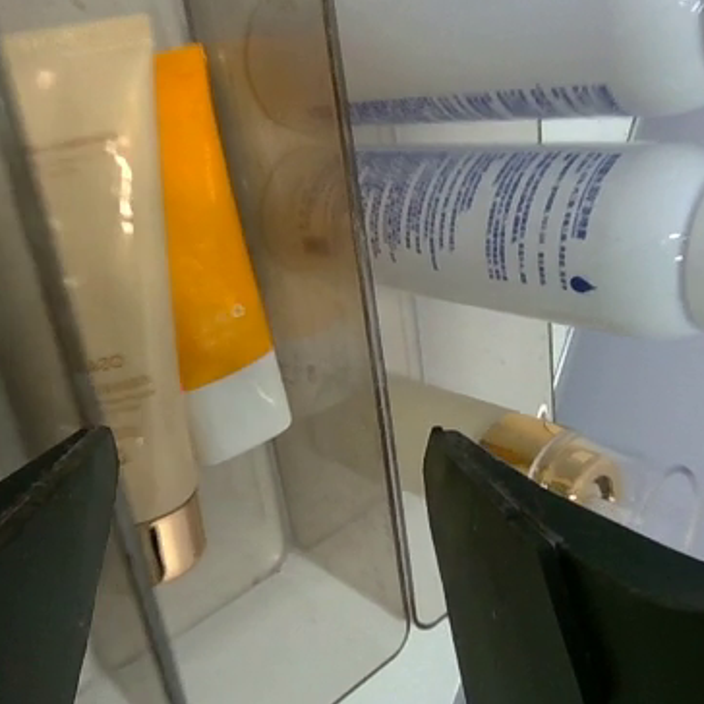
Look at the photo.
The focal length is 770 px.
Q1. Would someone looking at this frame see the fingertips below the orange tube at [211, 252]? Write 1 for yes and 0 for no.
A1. 1

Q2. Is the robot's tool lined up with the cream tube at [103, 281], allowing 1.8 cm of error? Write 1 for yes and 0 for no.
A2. 0

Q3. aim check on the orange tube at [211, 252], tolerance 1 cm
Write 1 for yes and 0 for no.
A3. 0

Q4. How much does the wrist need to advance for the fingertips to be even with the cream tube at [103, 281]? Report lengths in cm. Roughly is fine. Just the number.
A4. 5

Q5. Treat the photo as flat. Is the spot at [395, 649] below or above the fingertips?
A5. below

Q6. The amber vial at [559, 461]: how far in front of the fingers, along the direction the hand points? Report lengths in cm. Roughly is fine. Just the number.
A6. 3

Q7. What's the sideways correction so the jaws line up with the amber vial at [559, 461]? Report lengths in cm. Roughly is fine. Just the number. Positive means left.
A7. -8

